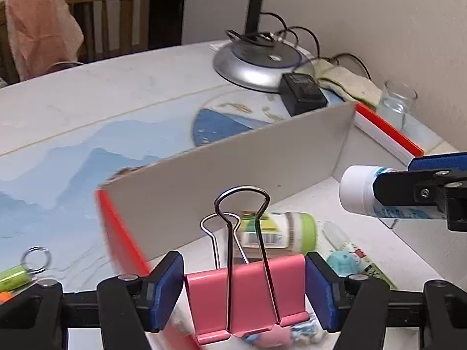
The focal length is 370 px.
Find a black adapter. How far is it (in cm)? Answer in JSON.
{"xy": [300, 93], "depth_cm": 52.0}
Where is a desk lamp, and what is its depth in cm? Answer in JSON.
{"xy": [261, 61], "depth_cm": 59.9}
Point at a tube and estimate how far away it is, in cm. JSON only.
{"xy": [359, 189], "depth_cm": 18.7}
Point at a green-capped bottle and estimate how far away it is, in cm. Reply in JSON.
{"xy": [280, 233], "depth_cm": 31.6}
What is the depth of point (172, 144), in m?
0.456
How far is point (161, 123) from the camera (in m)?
0.486
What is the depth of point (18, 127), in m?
0.441
